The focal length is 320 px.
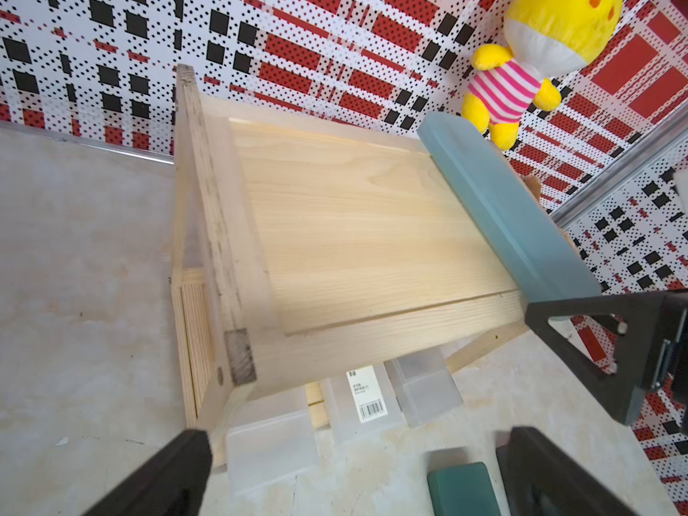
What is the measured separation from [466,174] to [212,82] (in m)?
0.34

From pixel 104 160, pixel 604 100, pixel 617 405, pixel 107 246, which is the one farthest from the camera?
pixel 604 100

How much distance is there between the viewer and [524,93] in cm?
39.9

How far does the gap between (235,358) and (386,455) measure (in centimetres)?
30.3

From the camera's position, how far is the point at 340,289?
0.18 meters

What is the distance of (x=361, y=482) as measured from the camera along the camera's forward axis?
1.083 feet

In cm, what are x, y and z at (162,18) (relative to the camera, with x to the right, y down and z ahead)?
(-19.8, -24.4, 36.4)

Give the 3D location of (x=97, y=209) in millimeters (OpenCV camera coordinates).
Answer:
(-275, -50, 374)

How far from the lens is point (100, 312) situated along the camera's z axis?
318mm

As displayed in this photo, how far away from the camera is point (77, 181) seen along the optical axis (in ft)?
1.26

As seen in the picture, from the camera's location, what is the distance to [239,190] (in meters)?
0.18

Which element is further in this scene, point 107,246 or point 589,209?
point 589,209

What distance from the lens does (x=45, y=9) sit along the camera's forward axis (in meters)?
0.34

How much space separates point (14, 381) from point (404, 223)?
0.33m

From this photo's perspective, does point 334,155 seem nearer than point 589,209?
Yes

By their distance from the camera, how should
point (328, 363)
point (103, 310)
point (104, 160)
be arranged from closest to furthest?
point (328, 363)
point (103, 310)
point (104, 160)

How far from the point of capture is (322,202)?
0.21 meters

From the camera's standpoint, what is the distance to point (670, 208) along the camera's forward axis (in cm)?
59.7

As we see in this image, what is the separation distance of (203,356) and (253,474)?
0.363 feet

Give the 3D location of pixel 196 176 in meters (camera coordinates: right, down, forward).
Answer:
(-0.077, -0.040, 0.173)

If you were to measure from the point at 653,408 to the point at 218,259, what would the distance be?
2.719 ft

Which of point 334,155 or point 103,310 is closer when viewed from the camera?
point 334,155

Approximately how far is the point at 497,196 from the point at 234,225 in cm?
22.9
